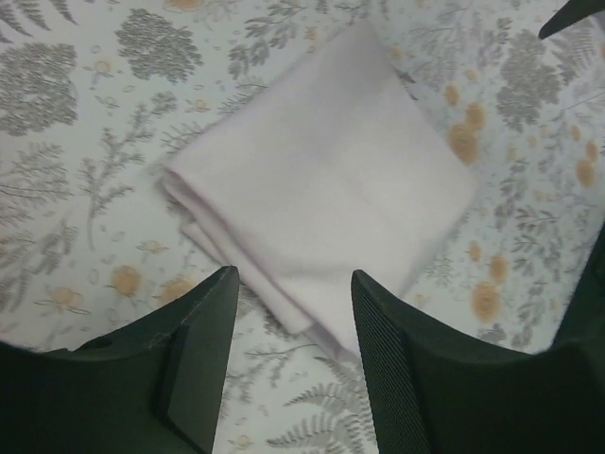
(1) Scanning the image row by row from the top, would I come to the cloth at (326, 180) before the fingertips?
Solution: yes
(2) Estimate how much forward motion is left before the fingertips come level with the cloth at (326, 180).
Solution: about 15.9 centimetres
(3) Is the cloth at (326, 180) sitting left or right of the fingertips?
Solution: right
